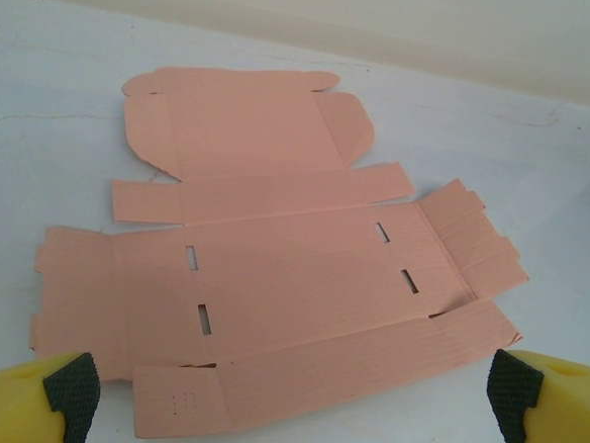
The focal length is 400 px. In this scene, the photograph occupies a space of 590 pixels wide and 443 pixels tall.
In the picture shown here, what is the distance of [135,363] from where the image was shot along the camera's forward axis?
0.21 meters

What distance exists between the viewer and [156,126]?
1.057 ft

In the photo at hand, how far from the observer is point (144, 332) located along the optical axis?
0.721ft

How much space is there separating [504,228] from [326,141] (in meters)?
0.17

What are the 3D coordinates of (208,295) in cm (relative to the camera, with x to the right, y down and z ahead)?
(-5.3, 4.6, 24.4)

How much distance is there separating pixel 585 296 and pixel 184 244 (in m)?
0.31

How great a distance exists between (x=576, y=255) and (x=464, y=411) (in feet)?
0.65

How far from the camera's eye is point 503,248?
0.30 metres

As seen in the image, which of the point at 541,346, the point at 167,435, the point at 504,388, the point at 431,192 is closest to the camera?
the point at 504,388

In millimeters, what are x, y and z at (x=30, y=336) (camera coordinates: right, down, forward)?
(-130, 56, 190)

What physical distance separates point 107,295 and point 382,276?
0.18 meters

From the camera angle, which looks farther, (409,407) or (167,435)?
(409,407)

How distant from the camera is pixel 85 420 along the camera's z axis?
3.47 inches

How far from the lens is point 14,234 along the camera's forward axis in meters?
0.24

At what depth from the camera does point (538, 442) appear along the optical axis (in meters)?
0.08

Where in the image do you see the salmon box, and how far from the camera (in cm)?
[286,285], 26.2 cm

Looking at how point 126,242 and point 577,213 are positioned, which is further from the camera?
point 577,213

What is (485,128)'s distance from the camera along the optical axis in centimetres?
43.7
